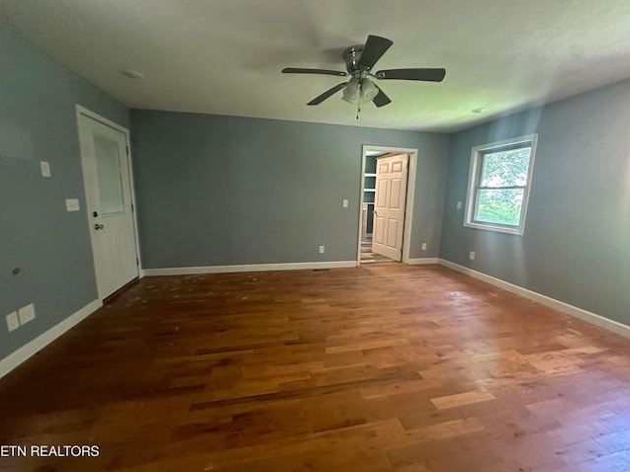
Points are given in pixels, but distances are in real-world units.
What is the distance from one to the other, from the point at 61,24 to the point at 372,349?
3312mm

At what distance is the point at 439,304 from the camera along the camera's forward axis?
10.3 feet

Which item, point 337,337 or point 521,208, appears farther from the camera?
point 521,208

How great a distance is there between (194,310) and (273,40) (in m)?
2.68

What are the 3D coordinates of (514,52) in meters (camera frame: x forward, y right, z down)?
(2.08, 1.58, -1.45)

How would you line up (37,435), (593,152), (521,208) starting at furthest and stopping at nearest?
(521,208) → (593,152) → (37,435)

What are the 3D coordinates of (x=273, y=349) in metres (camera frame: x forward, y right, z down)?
(2.20, -0.35, 0.95)

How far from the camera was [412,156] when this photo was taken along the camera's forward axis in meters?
4.77

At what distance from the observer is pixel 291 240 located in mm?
4461

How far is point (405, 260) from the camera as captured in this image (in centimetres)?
505

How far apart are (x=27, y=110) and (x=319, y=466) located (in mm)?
3170

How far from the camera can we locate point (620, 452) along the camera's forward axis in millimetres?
1340

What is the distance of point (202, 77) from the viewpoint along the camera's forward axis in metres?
2.63

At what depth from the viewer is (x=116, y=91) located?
9.90 feet

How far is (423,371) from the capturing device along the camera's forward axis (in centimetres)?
194

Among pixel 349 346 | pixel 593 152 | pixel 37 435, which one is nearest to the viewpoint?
pixel 37 435

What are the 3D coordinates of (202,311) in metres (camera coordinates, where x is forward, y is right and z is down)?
(2.88, -1.24, 0.83)

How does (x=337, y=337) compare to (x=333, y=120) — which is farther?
(x=333, y=120)

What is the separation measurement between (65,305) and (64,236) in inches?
25.2

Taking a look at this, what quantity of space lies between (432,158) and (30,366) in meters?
5.67

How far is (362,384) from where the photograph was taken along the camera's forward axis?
1807mm

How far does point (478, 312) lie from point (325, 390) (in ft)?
7.04

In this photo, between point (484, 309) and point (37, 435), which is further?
point (484, 309)
